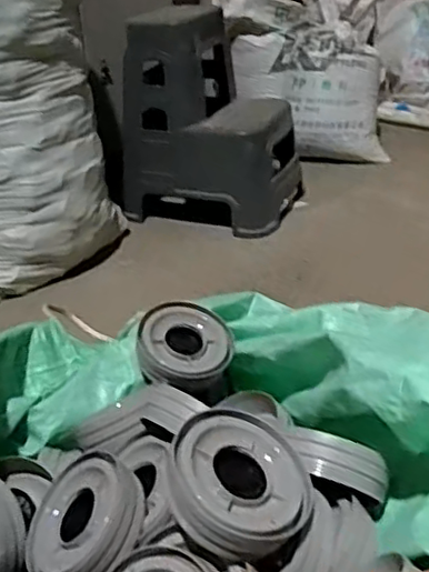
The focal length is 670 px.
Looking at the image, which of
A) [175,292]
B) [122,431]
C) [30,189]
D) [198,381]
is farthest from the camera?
[175,292]

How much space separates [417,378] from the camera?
76.6 cm

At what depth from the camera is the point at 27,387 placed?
3.842 feet

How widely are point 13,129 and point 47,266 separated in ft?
1.431

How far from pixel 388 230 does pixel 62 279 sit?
1.113m

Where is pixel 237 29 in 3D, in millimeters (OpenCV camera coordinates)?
(96, -1066, 2726)

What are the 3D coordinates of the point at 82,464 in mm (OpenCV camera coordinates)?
(-177, 239, 914)

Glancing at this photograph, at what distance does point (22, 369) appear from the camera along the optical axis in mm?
1166

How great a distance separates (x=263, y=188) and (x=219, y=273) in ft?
1.131

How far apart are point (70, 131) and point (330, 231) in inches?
38.82

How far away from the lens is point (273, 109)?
7.241 feet

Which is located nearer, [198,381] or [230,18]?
[198,381]

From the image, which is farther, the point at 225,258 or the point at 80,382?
the point at 225,258

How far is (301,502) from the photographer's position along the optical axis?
0.779m

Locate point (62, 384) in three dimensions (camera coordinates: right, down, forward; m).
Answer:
(-0.264, 0.171, 1.171)

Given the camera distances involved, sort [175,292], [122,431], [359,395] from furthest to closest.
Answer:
[175,292], [122,431], [359,395]

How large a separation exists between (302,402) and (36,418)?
1.394ft

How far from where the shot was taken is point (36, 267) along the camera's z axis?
76.48 inches

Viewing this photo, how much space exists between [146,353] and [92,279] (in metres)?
0.983

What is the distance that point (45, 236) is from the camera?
6.195 feet

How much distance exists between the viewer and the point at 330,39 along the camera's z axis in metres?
2.648

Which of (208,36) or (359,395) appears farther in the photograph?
(208,36)

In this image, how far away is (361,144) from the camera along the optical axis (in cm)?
274.4
